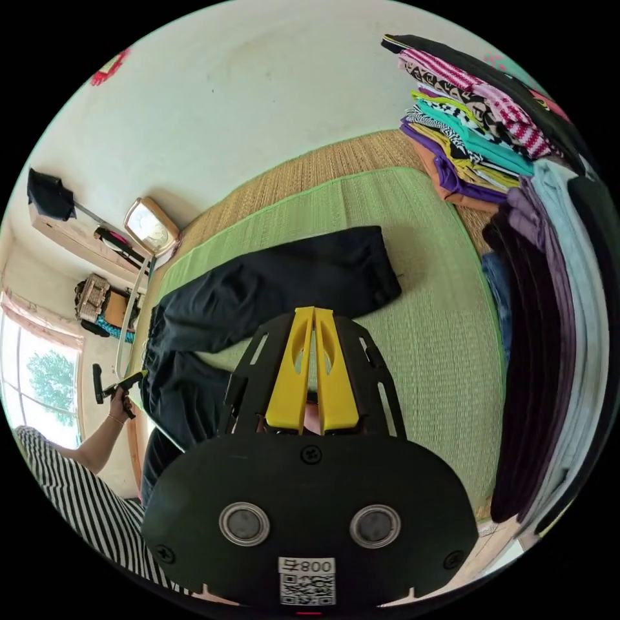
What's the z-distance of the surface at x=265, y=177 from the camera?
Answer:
60.7 centimetres
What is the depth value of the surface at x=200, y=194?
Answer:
70.3 centimetres
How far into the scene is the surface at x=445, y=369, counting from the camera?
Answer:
20.8 centimetres
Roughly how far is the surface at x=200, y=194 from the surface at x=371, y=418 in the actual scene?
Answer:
108.3 centimetres
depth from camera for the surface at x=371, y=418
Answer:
5.9 centimetres
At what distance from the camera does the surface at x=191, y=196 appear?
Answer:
70.7 centimetres
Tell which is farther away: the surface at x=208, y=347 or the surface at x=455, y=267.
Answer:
the surface at x=208, y=347
